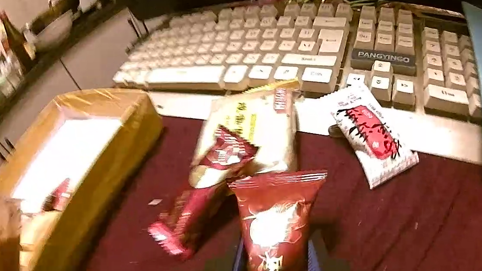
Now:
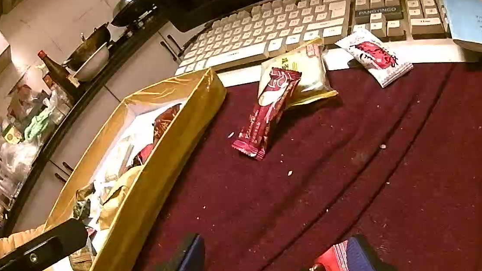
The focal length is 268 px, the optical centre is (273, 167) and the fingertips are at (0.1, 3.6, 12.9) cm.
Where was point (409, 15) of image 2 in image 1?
[426, 77]
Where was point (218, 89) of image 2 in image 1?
[152, 125]
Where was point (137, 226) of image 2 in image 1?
out of view
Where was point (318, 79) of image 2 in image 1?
[282, 157]
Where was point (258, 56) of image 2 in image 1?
[211, 84]
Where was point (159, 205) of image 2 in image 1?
out of view
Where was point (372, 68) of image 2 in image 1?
[363, 152]
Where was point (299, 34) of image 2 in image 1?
[270, 67]
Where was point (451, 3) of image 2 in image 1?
out of view
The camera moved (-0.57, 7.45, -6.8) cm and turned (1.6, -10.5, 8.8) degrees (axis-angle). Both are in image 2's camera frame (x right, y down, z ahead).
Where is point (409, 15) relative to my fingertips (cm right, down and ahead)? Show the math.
Match in image 1: (426, 77)
Lens distortion: too large to triangulate
Depth by eye: about 21.8 cm
Right of the camera: about 14.0 cm
Down from the camera: about -15.8 cm
Offset = (right, down, depth) - fingertips = (14.0, -15.8, 21.8) - (0.1, 3.6, 12.9) = (13.9, -19.4, 8.9) cm
Would the fingertips close on that exact spot? no
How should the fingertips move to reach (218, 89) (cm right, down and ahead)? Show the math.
Match in image 1: (152, 125)
Lens distortion: large, but it mostly cancels out here
With the camera's turn undone = (152, 125) rotated by (-1.6, 10.5, -8.8) degrees = (203, 149)
Parallax in y = 149 - 89 = 60 px
Pixels from centre = 149 - 167 = -18 px
Depth = (focal length * move down - pixels from centre * move ahead) / parallax = (268 * 7.45 - (-18) * (-6.8)) / 60 = (1996.6 - 122.4) / 60 = 1874.2 / 60 = 31.2 cm
Right of the camera: about -6.7 cm
Down from the camera: about -9.5 cm
Offset = (right, down, depth) - fingertips = (-6.7, -9.5, 31.2) - (0.1, 3.6, 12.9) = (-6.8, -13.1, 18.3) cm
Would the fingertips close on that exact spot? no
